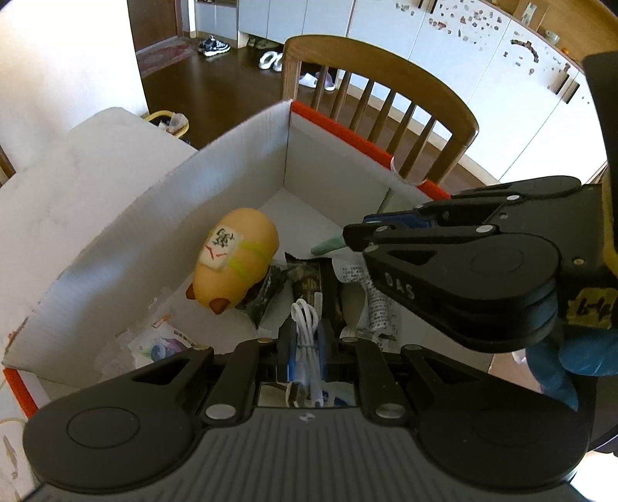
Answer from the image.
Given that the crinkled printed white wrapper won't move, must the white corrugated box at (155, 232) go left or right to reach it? Right
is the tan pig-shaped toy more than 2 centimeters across Yes
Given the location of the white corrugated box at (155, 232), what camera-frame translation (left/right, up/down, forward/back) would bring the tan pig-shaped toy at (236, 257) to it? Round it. 5 centimeters to the left, 2 centimeters up and 1 centimeter back
